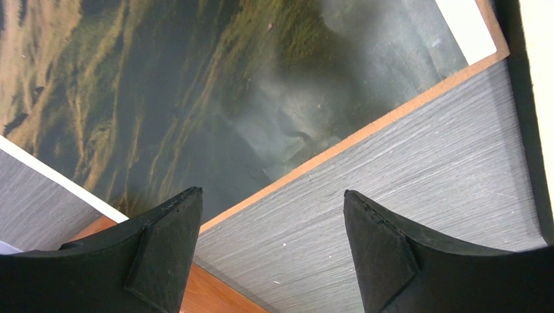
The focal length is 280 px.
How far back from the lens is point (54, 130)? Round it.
0.20 m
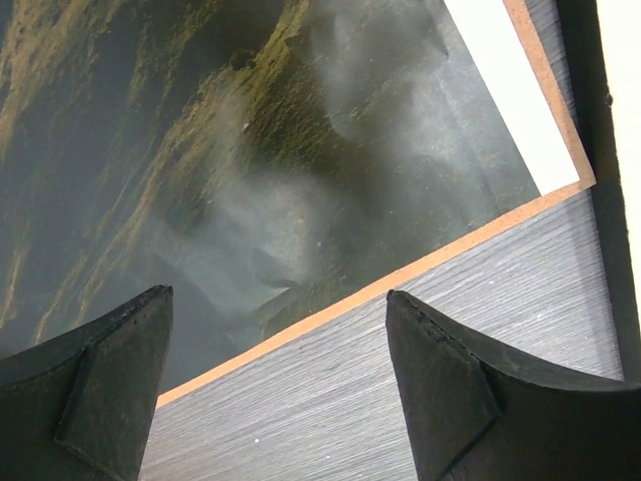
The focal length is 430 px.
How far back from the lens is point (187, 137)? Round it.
0.14 m
